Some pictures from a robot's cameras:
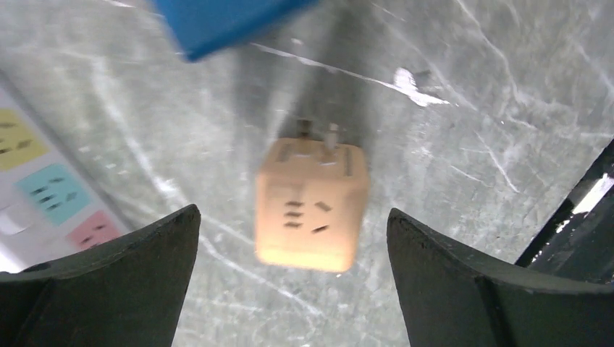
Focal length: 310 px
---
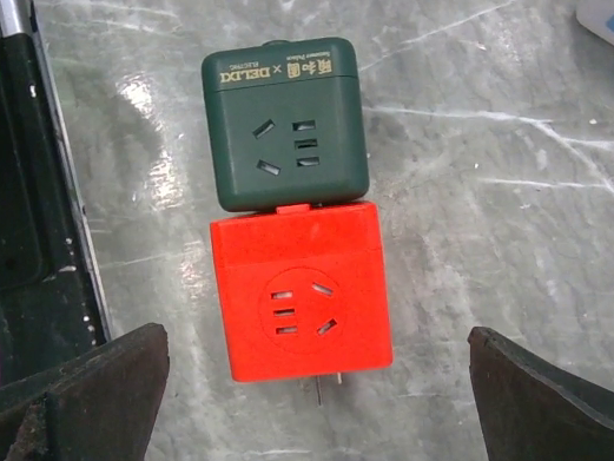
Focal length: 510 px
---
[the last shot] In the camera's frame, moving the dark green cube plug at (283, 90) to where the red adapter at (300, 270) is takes 0.6 cm right, 6.4 cm down and 0.2 cm back.
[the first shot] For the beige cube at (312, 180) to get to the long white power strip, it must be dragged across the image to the left.
